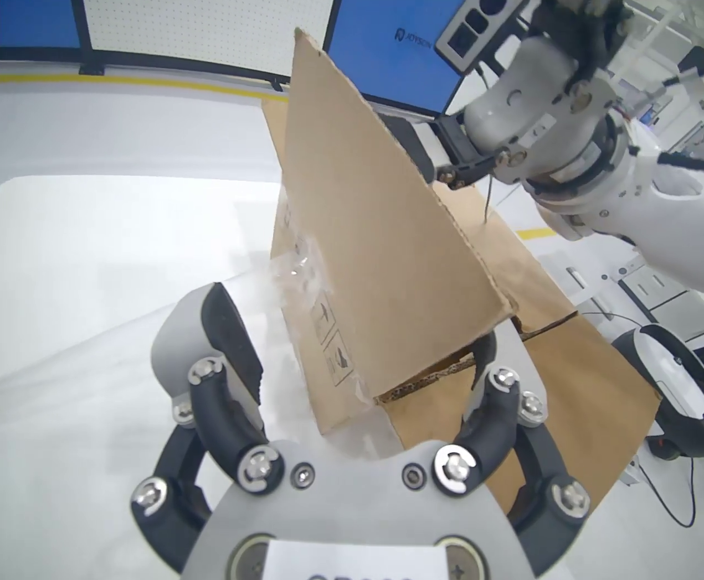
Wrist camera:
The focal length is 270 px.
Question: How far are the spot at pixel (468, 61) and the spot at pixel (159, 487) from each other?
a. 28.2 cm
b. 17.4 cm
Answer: a

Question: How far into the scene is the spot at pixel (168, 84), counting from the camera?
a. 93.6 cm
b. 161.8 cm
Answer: b

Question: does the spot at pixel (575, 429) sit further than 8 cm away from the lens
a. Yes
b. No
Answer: a

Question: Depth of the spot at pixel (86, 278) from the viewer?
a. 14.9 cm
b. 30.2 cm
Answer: b

